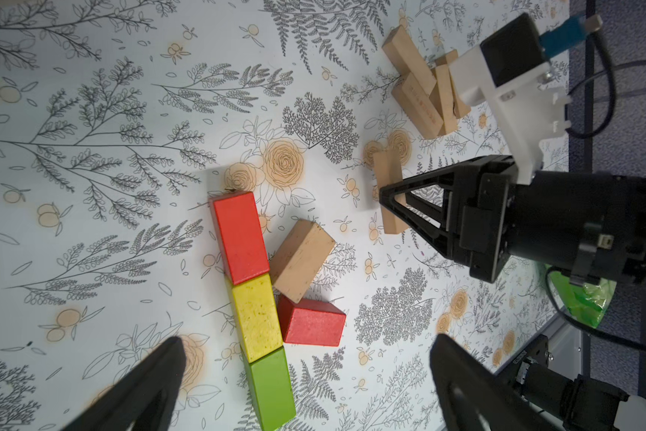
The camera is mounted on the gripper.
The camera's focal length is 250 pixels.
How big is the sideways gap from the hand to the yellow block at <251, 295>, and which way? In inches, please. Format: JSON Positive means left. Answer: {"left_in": 1.5}
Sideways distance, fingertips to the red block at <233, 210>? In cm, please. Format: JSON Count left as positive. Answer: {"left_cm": 5.0}
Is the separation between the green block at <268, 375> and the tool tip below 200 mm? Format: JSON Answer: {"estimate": true}
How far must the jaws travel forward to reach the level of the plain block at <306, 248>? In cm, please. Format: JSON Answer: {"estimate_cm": 11.0}
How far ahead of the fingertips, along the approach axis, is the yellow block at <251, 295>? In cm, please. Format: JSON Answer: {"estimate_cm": 7.8}
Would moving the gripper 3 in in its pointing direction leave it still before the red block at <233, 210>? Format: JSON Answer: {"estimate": true}
